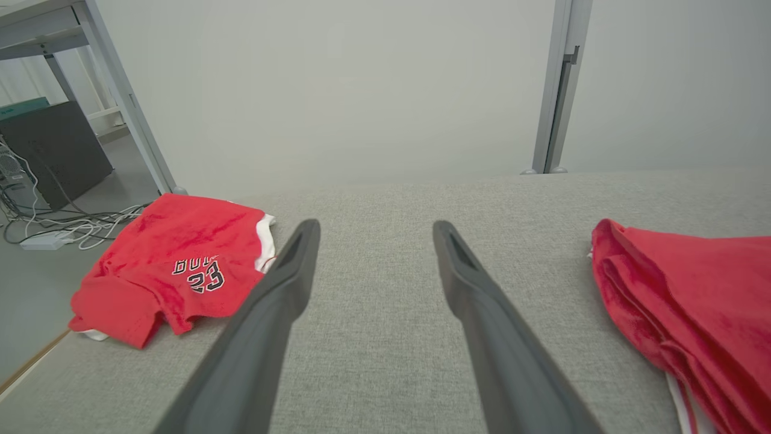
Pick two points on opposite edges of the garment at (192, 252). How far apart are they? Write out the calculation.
Actual size ≈ 18.6 cm
Endpoints: (123, 340), (232, 203)
Size in pixels = √((232 − 123)² + (340 − 203)²) = 175 px
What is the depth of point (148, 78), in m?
0.691
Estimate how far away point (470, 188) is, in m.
0.406
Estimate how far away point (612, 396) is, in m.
0.164
